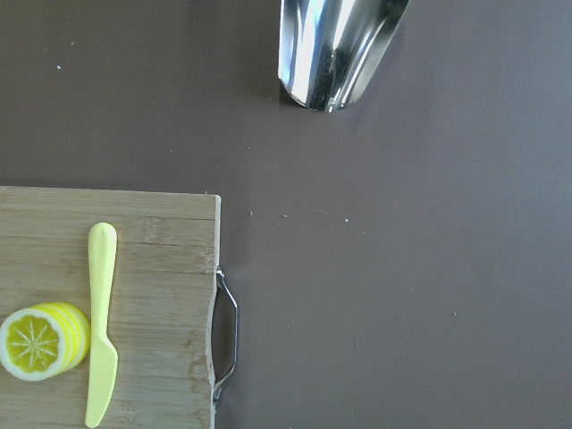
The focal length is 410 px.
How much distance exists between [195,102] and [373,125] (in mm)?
150

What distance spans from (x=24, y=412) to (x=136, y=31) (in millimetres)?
337

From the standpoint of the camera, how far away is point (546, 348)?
344 millimetres

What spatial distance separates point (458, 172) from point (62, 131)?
1.104ft

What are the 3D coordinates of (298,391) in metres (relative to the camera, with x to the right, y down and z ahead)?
(0.010, 0.153, 0.353)

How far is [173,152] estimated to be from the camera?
35.1 centimetres

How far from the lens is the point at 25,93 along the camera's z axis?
35.4 centimetres

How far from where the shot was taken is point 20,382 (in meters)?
0.35

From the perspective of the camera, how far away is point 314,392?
13.88 inches

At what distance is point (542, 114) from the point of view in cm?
33.8

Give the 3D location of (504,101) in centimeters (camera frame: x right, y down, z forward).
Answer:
(17.8, -9.2, 33.9)

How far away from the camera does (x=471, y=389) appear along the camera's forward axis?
348mm

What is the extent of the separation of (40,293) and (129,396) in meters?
0.11

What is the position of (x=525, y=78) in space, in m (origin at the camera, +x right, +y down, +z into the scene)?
(0.195, -0.111, 0.337)

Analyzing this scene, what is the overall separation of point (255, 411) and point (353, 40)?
1.037ft

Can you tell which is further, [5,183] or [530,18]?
[5,183]

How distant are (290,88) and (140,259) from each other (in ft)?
0.61

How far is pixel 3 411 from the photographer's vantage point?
351 millimetres

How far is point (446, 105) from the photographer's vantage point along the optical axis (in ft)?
1.12
